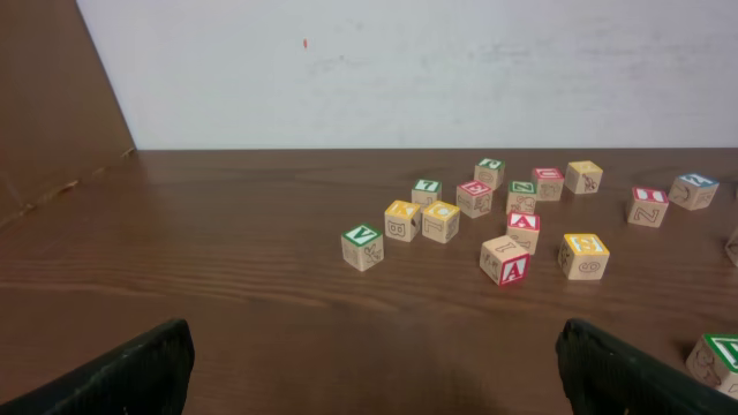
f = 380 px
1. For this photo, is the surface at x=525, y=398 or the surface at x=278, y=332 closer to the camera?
The surface at x=525, y=398.
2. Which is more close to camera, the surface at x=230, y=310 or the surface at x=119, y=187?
The surface at x=230, y=310.
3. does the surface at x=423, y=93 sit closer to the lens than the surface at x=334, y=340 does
No.
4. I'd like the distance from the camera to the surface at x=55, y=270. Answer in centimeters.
39.4 centimeters.
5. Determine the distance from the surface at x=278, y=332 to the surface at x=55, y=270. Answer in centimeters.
27.7 centimeters.
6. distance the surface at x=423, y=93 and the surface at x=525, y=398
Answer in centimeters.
44.1 centimeters.
